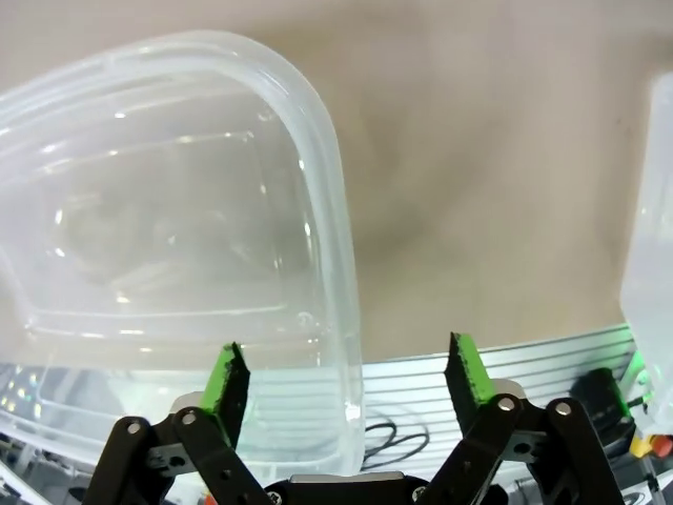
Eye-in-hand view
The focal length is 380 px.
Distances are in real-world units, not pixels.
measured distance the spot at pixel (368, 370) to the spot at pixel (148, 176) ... 37 centimeters.
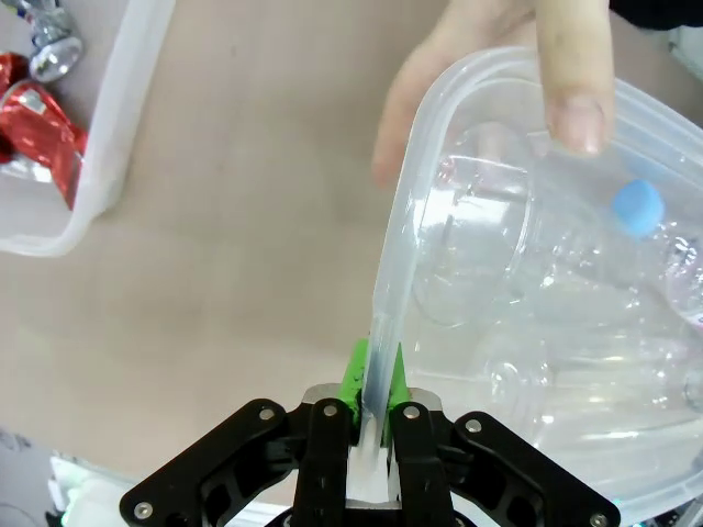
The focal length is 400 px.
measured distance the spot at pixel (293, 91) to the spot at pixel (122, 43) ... 16 centimeters.
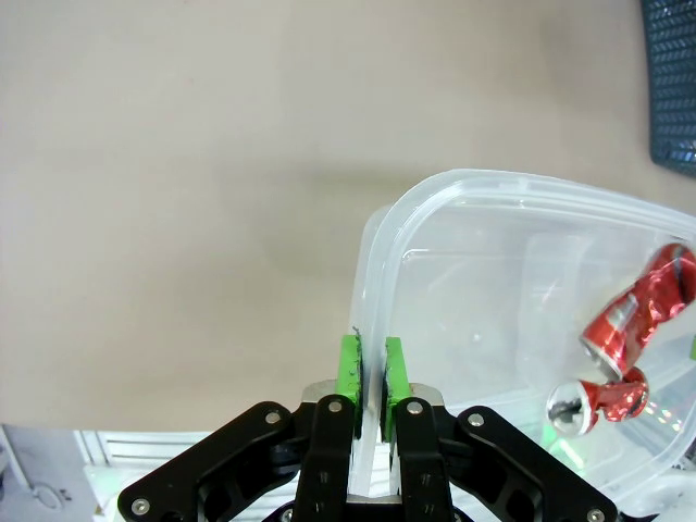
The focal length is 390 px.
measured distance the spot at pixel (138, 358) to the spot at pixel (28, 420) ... 19 centimeters.
